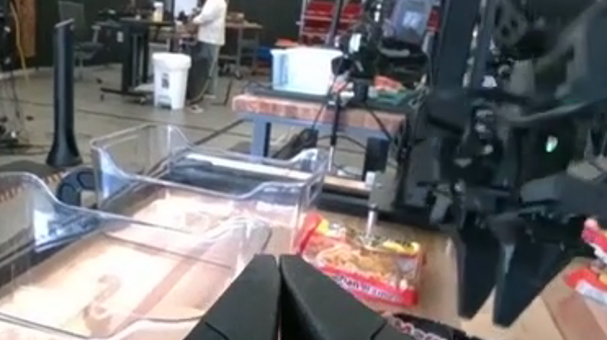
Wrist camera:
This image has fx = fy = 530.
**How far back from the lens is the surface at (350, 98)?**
1890 millimeters.

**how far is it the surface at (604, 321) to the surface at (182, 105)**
5317 millimeters.

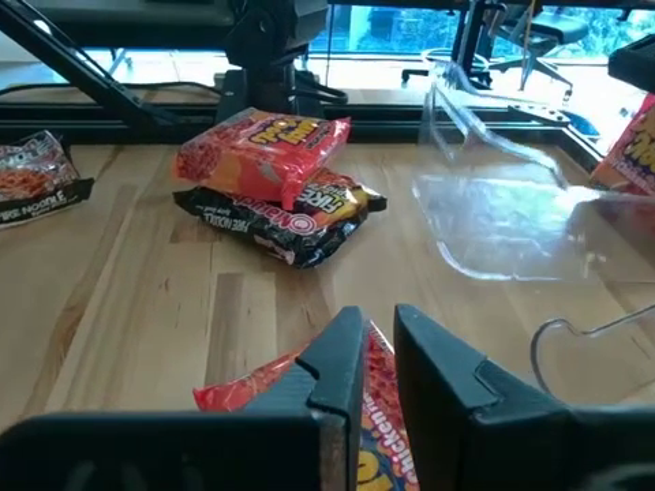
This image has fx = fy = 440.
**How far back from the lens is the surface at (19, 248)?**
357 millimeters.

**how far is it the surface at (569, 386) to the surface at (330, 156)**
259 millimeters.

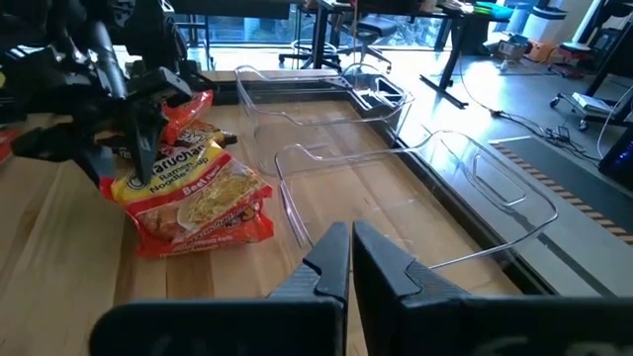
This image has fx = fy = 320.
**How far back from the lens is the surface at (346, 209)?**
432 millimeters.

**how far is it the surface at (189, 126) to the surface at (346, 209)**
261 millimeters.

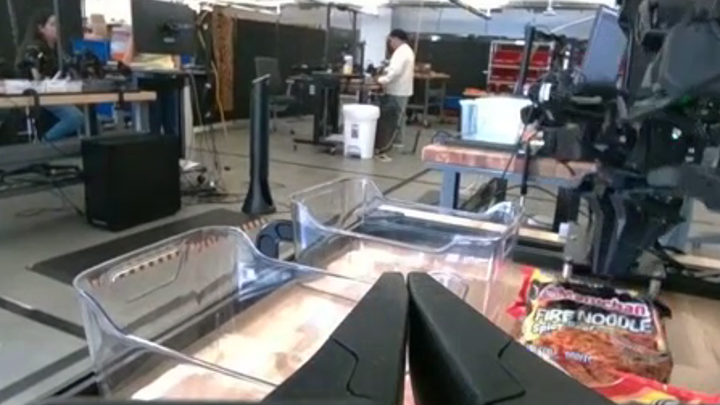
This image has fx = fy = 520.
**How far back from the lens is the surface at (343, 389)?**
60 millimeters.

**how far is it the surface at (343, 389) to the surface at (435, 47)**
5883 millimeters.

